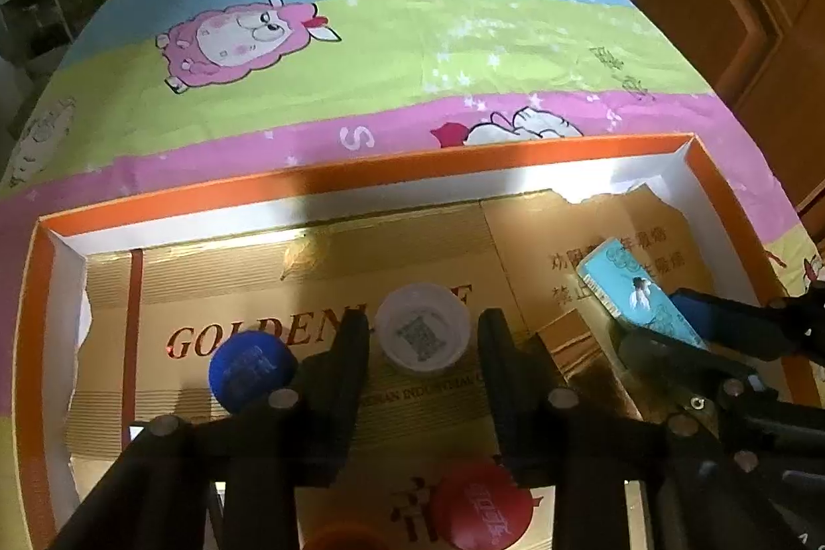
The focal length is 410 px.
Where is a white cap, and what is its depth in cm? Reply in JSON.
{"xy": [422, 325], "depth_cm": 12.6}
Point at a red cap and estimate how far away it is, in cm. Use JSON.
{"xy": [481, 511], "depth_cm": 9.2}
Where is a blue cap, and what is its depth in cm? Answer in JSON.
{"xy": [252, 364], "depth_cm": 10.9}
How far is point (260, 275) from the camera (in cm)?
14.1
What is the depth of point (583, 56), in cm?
25.5
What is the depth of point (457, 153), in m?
0.144
